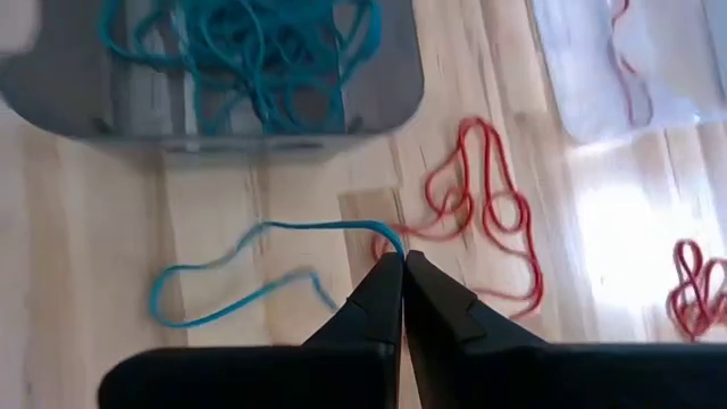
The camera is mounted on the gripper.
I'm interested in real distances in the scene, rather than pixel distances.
[request] How far off is point (705, 291) from point (153, 303)?
[reply] 422 millimeters
[request] How far off is point (693, 89) from point (24, 207)?
[reply] 511 millimeters
[request] How far off is point (142, 303) from point (495, 101)?
[reply] 250 millimeters
[request] Give me the range from the camera to point (495, 101).
[reply] 265 millimeters
